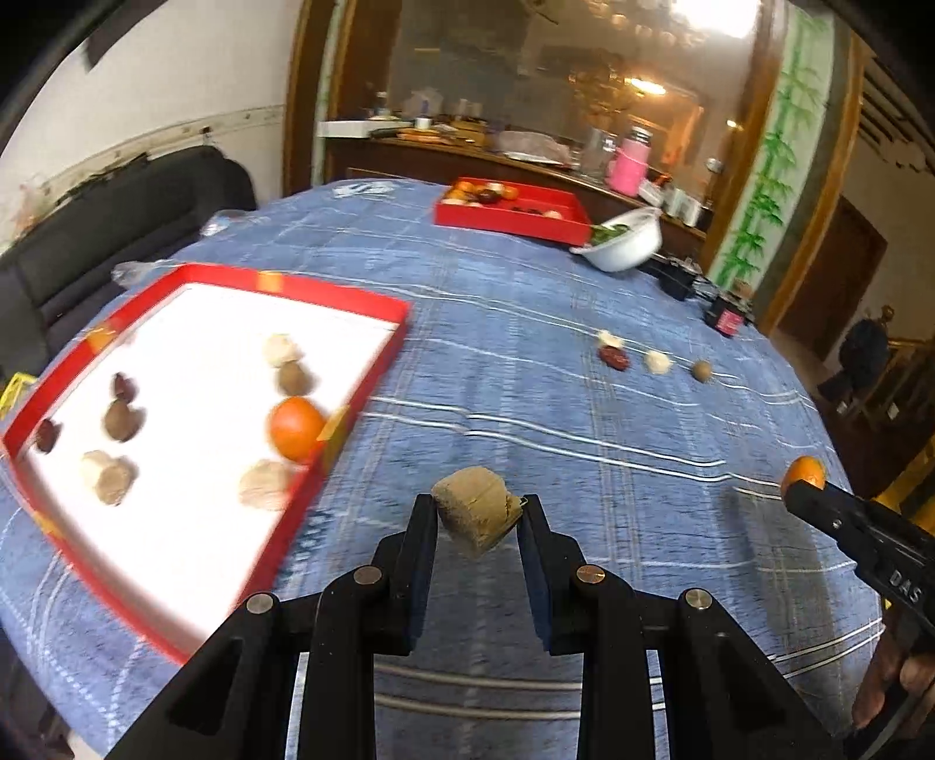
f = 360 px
If we keep only the pixel columns to the right of the orange fruit at (x=295, y=428)'s center, is the tan chunk at (x=477, y=515)'s center kept?
Answer: Yes
Measuring horizontal pixel position from the image's left edge, is the orange fruit at (x=295, y=428) nearer to that edge than the tan chunk at (x=477, y=515)?
Answer: Yes
Were the two exactly the same model, which would appear bigger in this gripper's view, the tan chunk at (x=477, y=515) or the orange fruit at (x=295, y=428)?
Answer: The tan chunk
